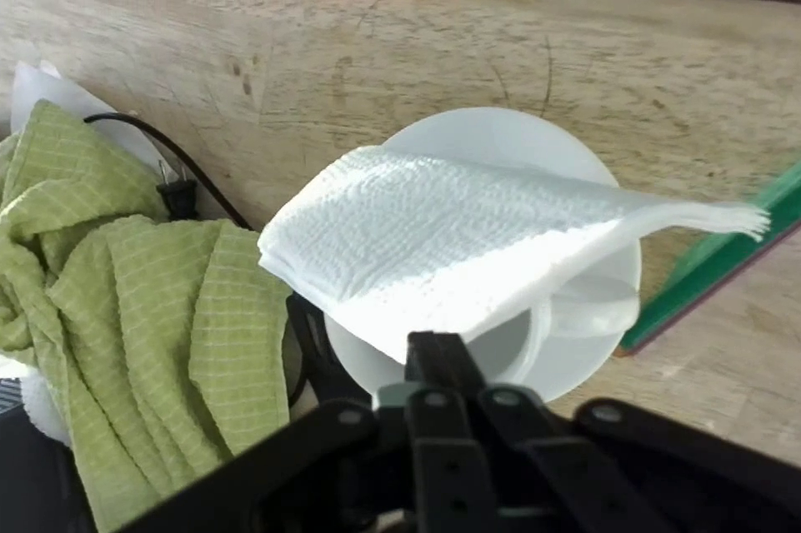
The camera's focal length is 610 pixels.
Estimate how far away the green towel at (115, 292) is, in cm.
38.1
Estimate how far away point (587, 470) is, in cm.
9.7
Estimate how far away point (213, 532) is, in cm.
9.0
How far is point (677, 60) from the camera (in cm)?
29.2
